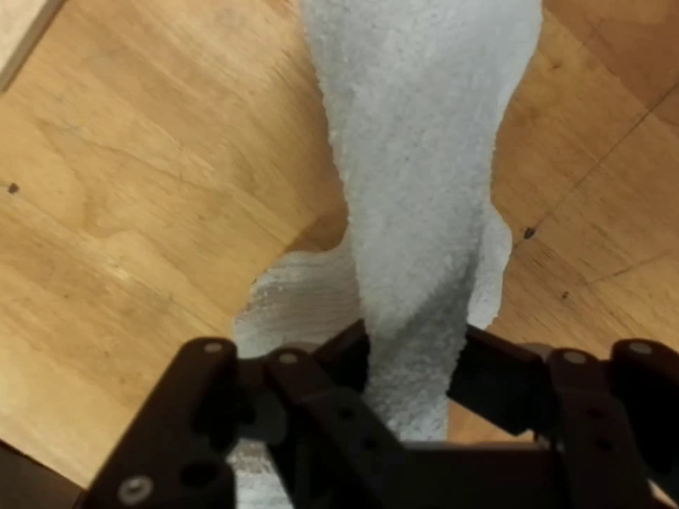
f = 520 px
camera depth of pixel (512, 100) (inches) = 10.1
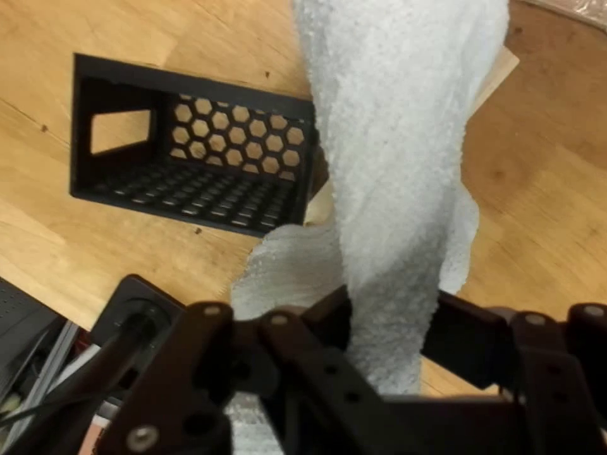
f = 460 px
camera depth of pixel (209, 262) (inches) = 16.2
